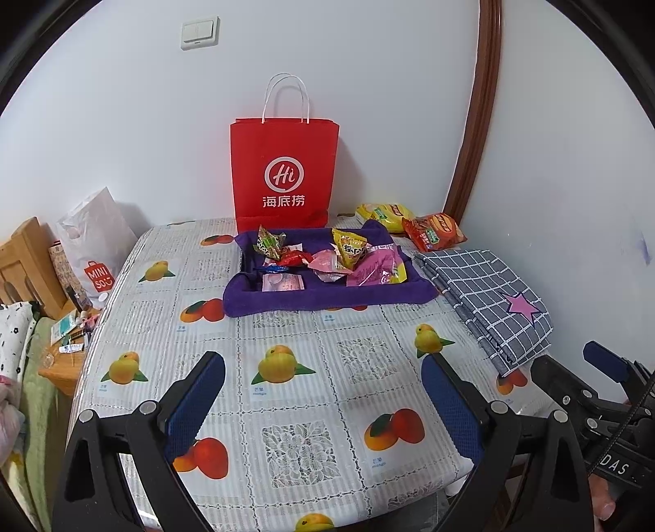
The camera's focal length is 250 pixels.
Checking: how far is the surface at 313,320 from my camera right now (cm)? 40.5
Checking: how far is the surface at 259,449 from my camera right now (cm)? 23.7
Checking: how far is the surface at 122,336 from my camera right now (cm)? 32.0
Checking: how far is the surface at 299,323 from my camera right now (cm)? 39.7
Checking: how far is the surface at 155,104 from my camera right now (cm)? 38.8
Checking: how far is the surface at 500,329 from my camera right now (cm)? 37.1
